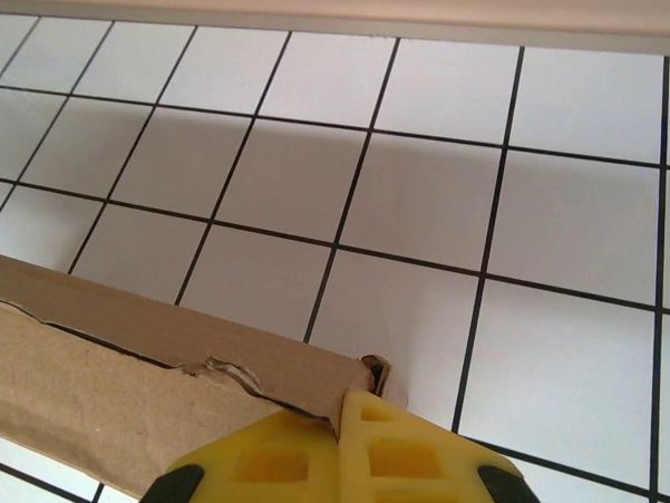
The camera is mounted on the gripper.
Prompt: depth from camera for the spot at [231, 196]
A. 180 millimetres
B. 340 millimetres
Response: B

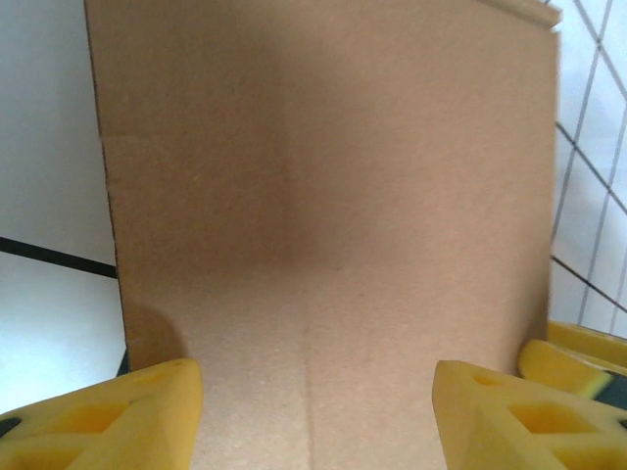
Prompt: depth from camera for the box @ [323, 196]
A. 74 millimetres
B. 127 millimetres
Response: B

